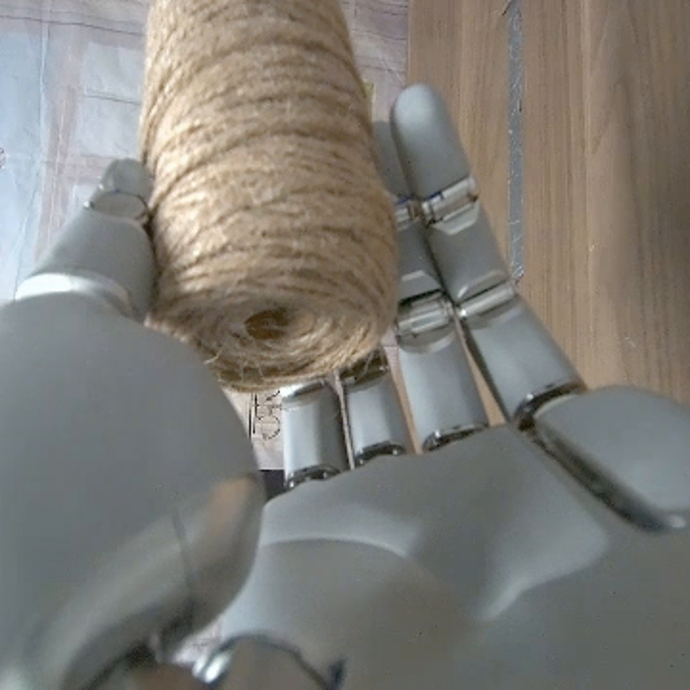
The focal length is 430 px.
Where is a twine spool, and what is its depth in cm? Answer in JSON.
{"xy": [273, 213], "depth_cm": 8.3}
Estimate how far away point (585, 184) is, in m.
0.288
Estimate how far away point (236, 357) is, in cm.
10.1
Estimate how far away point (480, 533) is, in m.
0.062
